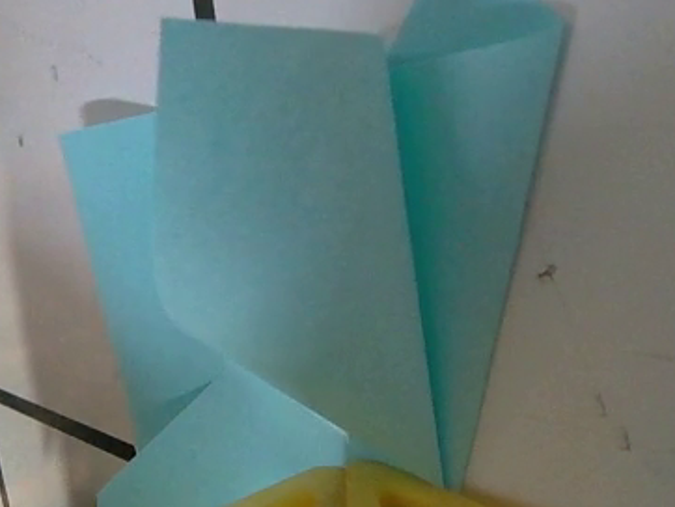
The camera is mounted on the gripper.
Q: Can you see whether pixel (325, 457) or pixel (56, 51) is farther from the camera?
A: pixel (56, 51)
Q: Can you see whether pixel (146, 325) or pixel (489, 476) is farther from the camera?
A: pixel (146, 325)
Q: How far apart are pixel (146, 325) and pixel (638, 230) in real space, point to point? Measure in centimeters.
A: 7.9 cm
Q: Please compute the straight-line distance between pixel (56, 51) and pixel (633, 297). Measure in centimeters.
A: 9.5 cm
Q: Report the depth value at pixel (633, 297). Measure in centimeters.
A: 6.6 cm
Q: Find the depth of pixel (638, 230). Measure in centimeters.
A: 6.4 cm
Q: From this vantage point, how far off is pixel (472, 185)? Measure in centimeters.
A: 7.3 cm
